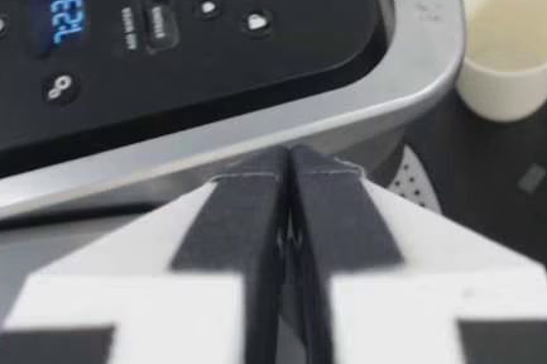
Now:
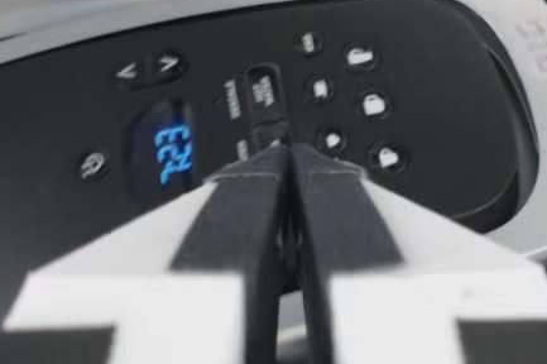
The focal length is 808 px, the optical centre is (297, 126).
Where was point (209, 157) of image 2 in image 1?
[97, 22]
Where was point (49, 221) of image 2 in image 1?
out of view
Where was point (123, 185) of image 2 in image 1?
[18, 46]
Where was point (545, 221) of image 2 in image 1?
[396, 78]
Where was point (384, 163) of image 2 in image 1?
[253, 26]
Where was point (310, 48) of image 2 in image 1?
out of view
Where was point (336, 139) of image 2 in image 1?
[211, 6]
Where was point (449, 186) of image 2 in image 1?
[310, 46]
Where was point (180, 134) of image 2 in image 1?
[73, 3]
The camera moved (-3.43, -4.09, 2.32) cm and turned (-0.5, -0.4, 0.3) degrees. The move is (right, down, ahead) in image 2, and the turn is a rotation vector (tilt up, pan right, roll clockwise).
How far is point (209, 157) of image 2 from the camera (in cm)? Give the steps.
Match in image 1: (97, 22)
Lens distortion: small
Without the rotation = (97, 22) rotated by (0.5, 0.4, -0.3) degrees = (102, 16)
Shift in y = 16 − 157 = -141 px
Pixels from centre = 16 − 126 = -110 px
Depth = (focal length × move down − pixels from centre × move ahead) / shift = (808 × (-4.09) − (-110) × 2.32) / (-141) = (-3304.72 − (-255.2)) / (-141) = -3049.52 / (-141) = 21.6 cm
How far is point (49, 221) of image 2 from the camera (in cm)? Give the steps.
Match in image 1: out of view, so can't triangulate
Depth ≈ 21.4 cm
